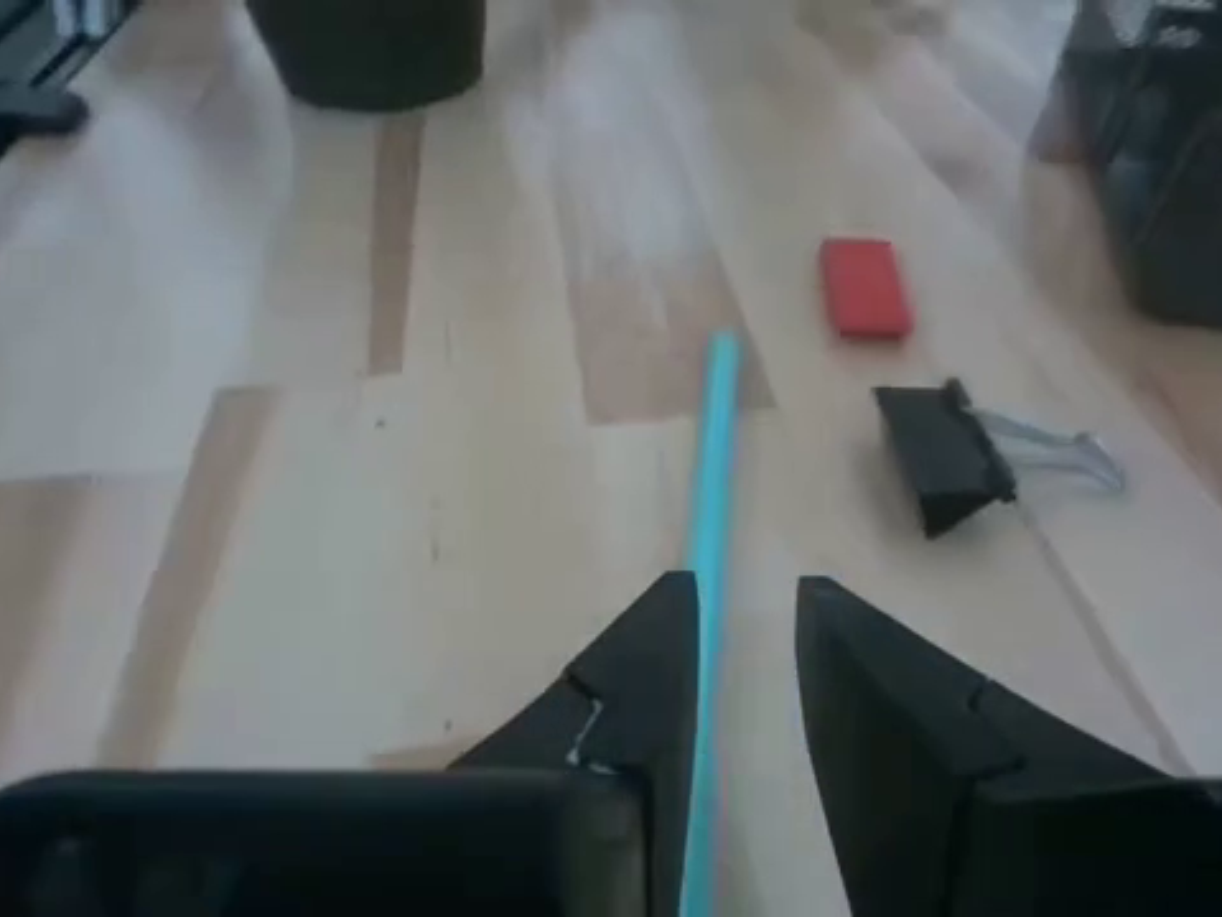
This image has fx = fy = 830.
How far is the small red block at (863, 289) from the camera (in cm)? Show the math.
Real size ≈ 2.1 cm
Opposite edges: (826, 289), (902, 289)
Apparent size = 902 - 826 = 76 px
Distance = focal length × real size / apparent size = 830 × 2.1 / 76 = 22.9 cm
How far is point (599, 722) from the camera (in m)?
0.065
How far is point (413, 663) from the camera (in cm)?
14.6
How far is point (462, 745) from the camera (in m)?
0.136
